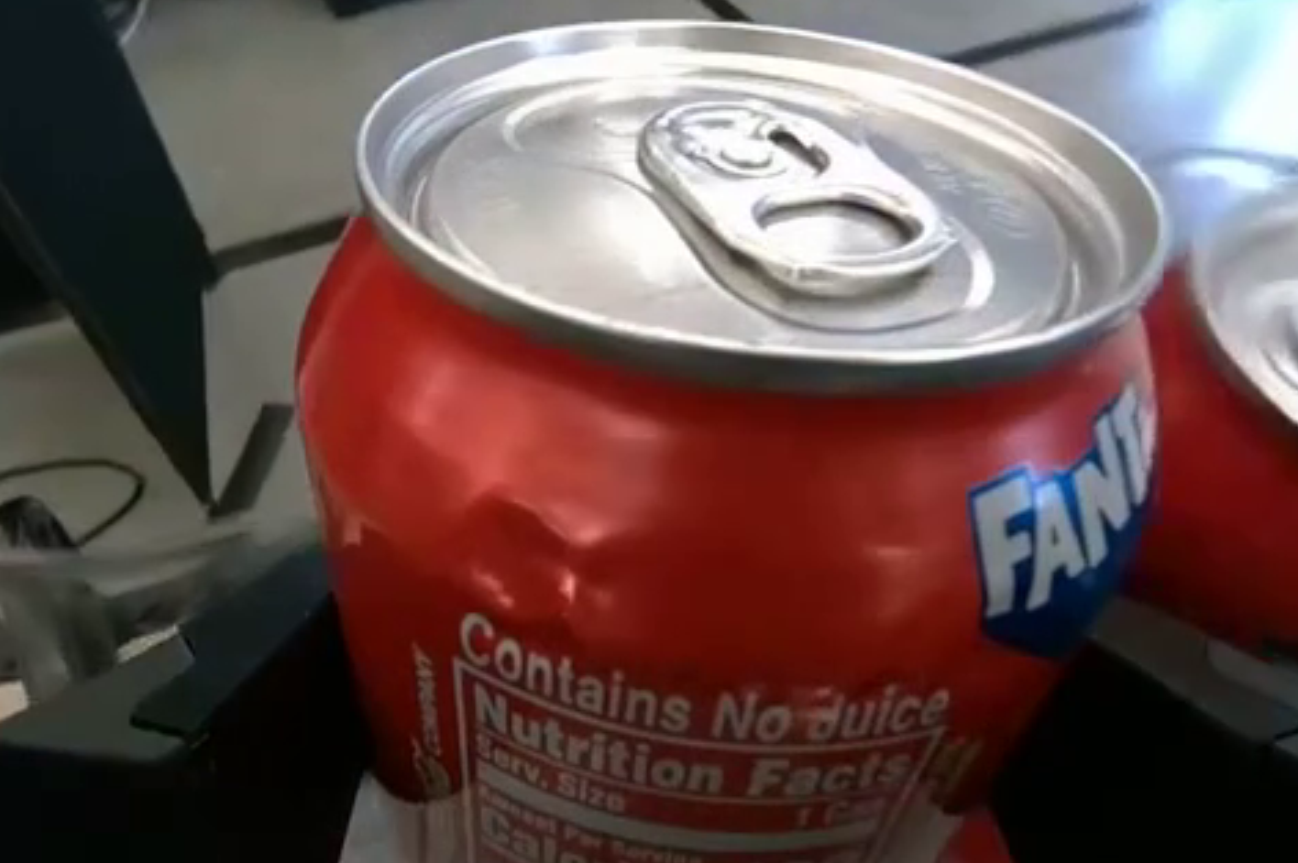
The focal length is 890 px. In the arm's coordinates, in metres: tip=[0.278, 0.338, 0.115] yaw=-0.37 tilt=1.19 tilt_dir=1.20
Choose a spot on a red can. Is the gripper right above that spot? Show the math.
Red can: at (735, 487)
Going straight down, the gripper lands at: (660, 567)
Offset right in the picture ≈ 0.000 m
Offset up in the picture ≈ -0.028 m (as if seen from straight overhead; perspective puts the point's pixel above the landing spot)
Picture right, in the arm's axes = (cos(yaw), sin(yaw)) = (cos(-0.37), sin(-0.37)) = (0.932, -0.362)
Picture up, in the arm's axes = (-sin(yaw), cos(yaw)) = (0.362, 0.932)
Move = offset right × picture right + offset up × picture up = 0.000 × (0.932, -0.362) + (-0.028) × (0.362, 0.932) = (-0.010, -0.026) m
Goal = tip + move = (0.278, 0.338) + (-0.010, -0.026) = (0.268, 0.312) m
Length of the move = √((-0.010)² + (-0.026)²) = 0.028 m
Lined up (within 0.02 m)? 0.028 ≥ 0.02, so no
